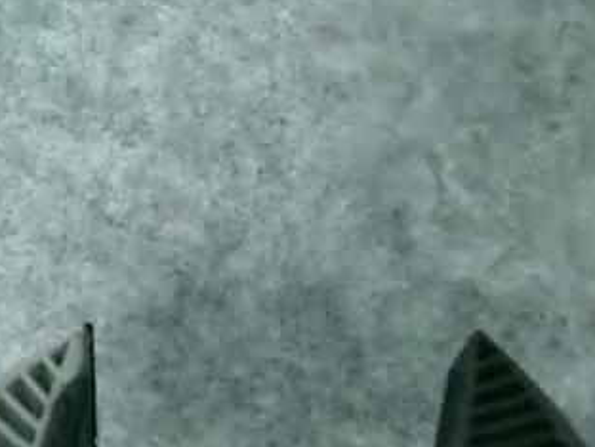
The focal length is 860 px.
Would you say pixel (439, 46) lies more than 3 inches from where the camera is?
Yes.
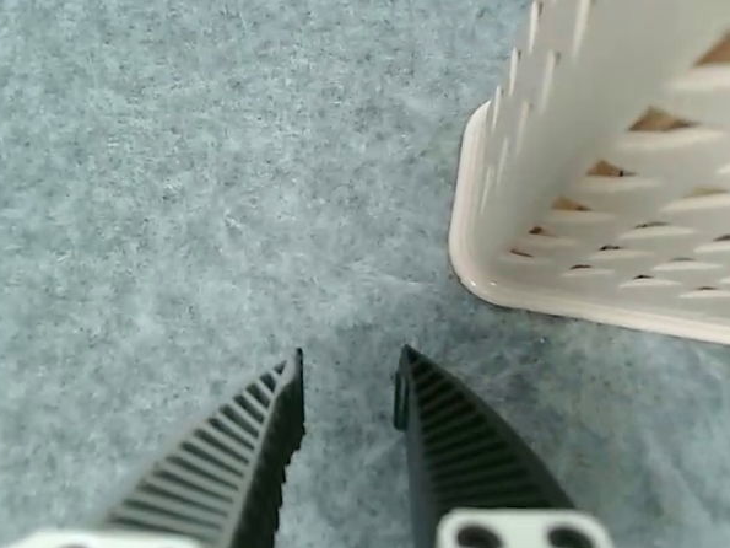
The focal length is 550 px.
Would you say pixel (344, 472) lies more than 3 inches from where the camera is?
Yes.
